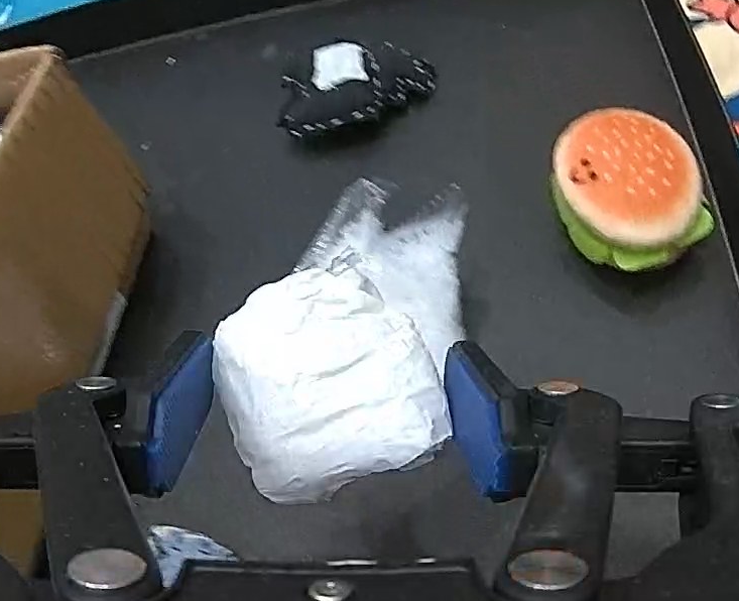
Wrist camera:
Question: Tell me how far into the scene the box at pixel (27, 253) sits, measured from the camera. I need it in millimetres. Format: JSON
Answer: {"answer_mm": 210}

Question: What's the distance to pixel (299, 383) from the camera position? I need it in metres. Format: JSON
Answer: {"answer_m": 0.127}

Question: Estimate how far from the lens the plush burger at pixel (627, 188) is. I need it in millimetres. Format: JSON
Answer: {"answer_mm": 229}

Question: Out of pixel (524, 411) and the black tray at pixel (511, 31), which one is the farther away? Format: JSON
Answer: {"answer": "black tray at pixel (511, 31)"}

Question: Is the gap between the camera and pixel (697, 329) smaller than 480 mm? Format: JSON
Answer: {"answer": true}

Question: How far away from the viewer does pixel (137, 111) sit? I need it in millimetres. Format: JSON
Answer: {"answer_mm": 353}

